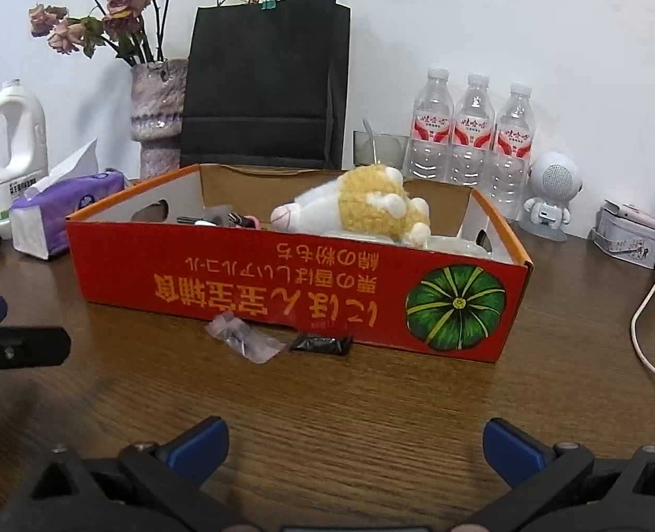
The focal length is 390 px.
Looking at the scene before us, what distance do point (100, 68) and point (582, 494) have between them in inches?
42.55

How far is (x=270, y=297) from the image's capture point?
24.2 cm

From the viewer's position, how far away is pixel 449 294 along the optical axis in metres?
0.216

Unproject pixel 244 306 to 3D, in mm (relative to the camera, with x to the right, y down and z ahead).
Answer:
(-54, 25, 249)

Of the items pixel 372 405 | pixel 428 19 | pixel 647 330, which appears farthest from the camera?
pixel 428 19

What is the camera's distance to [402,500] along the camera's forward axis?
0.463 ft

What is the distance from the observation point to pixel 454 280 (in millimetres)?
212

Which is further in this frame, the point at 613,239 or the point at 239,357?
the point at 613,239

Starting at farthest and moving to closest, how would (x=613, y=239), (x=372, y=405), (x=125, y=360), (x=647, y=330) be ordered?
(x=613, y=239)
(x=647, y=330)
(x=125, y=360)
(x=372, y=405)

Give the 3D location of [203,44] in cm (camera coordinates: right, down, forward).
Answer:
(-20.6, -37.0, 54.7)

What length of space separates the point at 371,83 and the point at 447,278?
50.4 centimetres

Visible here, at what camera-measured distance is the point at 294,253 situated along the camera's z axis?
225 mm

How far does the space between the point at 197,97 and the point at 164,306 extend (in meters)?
0.452

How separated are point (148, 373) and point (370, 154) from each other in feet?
1.664

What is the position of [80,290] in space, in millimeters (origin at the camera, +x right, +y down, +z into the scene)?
(-224, 13, 302)

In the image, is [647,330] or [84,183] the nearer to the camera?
[647,330]

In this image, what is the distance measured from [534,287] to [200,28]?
620 mm

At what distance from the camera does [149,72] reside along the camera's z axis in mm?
580

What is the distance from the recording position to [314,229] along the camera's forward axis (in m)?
0.321

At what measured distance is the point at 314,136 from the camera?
552 millimetres

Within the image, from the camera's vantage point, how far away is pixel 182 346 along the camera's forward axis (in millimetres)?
235

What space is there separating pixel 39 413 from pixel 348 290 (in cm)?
20.1

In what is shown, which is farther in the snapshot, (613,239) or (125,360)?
(613,239)
